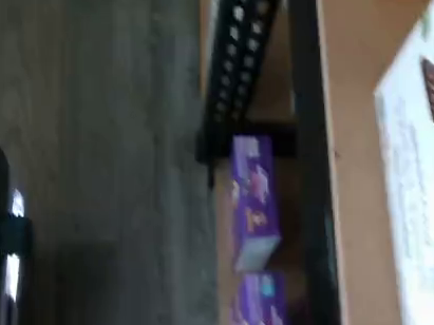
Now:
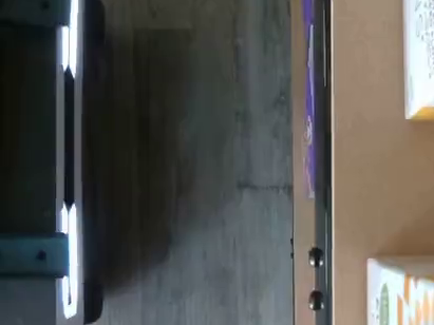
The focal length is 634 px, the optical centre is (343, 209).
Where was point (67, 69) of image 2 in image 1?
[9, 297]
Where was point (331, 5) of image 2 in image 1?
[339, 259]
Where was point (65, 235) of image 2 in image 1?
out of view
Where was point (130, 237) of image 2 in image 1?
out of view
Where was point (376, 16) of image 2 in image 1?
[376, 267]
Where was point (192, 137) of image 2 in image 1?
out of view
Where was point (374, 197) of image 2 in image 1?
out of view
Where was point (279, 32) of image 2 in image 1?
[202, 239]
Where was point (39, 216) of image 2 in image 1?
out of view
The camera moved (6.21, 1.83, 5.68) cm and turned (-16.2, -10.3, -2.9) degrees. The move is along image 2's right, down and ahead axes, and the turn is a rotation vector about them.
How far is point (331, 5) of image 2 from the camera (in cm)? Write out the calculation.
Same point in image 1: (339, 259)
Lens distortion: small
Corrected for the turn = (339, 259) rotated by (16.2, 10.3, 2.9) degrees = (458, 79)
Shift in x = 458 - 331 = 127 px
Pixels from centre = 458 - 343 = 115 px
Depth = (focal length * move right - pixels from centre * move ahead) / shift = (634 * 6.21 - 115 * 5.68) / 127 = (3937.14 - 653.2) / 127 = 3283.94 / 127 = 25.9 cm
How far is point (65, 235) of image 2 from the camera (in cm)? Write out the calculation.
Same point in image 1: out of view, so can't triangulate
Depth ≈ 59.7 cm
